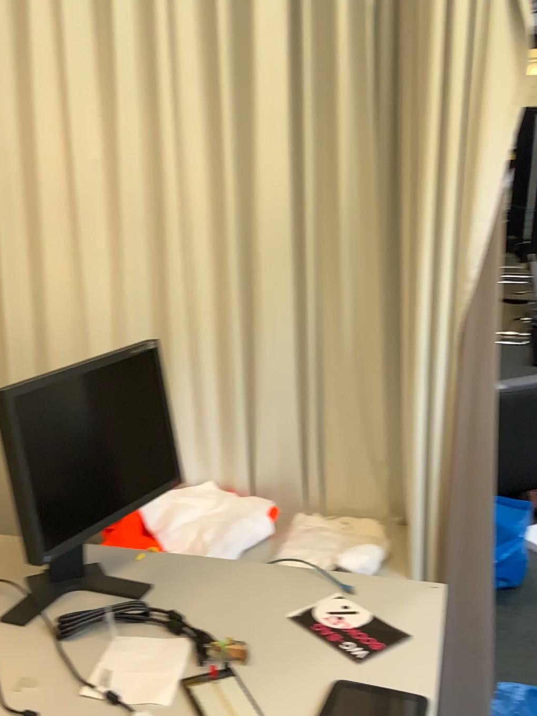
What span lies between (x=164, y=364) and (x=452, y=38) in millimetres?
1137

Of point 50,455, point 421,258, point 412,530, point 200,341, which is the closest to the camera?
point 50,455

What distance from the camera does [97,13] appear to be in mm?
2065

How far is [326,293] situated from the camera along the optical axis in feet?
7.02

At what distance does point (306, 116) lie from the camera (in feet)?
6.56

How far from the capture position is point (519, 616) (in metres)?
3.17

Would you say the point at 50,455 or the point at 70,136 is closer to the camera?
the point at 50,455

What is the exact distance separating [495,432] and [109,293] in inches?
92.1

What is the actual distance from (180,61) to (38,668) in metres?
1.40

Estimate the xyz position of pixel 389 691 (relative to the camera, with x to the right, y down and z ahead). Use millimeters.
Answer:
(210, 580, 1468)

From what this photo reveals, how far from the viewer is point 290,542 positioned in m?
2.20

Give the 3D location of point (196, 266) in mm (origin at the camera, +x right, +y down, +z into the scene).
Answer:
(-191, -242, 2217)

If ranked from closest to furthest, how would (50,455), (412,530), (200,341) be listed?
1. (50,455)
2. (412,530)
3. (200,341)

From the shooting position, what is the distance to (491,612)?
3172 mm

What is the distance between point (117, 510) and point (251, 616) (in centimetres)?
39

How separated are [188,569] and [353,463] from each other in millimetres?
571

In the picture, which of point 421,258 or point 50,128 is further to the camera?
point 50,128

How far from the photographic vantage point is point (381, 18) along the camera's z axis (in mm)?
1904

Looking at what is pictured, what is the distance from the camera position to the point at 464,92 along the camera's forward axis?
5.94 feet

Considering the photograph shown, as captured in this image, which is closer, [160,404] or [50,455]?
[50,455]

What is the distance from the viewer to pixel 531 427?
410 centimetres

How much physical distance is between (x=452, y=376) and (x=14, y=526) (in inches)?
40.2

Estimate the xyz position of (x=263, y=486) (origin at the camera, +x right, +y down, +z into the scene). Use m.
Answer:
(-0.01, 0.37, 2.39)
